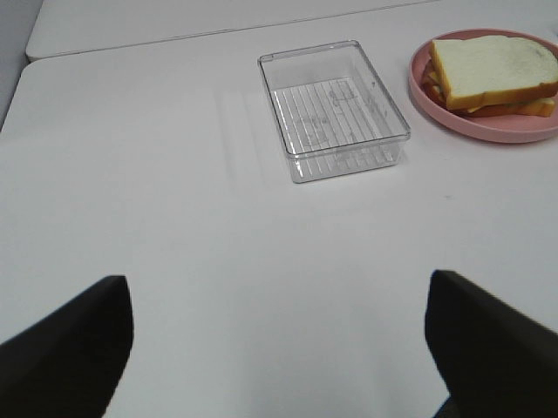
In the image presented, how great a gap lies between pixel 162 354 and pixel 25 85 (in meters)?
0.47

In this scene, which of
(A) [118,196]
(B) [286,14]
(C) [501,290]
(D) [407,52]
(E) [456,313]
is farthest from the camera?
(B) [286,14]

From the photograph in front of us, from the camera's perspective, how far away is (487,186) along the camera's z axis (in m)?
0.46

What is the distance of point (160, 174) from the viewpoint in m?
0.49

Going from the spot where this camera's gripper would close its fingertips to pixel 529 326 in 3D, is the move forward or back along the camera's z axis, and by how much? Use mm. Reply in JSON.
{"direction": "back", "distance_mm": 33}

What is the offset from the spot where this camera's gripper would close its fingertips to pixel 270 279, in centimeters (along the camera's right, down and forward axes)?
(-0.6, 5.2, 27.6)

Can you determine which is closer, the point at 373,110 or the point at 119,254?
the point at 119,254

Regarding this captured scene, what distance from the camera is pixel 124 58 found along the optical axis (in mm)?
650

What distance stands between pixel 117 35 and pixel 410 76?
0.46 meters

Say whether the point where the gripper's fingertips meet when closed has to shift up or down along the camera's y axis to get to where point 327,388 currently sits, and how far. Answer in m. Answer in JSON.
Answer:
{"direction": "down", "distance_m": 0.122}

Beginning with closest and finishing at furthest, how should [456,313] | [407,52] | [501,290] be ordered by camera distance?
[456,313] → [501,290] → [407,52]

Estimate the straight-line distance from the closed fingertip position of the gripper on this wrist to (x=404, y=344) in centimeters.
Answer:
27.1

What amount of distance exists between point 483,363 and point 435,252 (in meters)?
0.33

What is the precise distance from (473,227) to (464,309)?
358mm

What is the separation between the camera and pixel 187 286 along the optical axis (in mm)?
397

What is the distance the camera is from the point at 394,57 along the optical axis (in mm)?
618

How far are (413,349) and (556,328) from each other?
12.0 cm

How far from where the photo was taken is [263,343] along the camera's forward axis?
0.36 metres

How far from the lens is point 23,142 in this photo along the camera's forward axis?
53.8 centimetres

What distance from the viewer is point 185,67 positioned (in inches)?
24.76

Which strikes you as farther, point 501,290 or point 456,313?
point 501,290

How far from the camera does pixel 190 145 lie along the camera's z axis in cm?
52.1

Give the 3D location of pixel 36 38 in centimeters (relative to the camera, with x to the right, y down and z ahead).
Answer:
(-38.8, -24.4, 69.9)

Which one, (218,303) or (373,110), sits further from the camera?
(373,110)

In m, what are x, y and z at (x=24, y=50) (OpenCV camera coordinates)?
(-0.394, -0.218, 0.677)

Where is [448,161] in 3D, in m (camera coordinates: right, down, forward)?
(0.191, -0.032, 0.484)

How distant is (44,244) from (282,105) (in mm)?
318
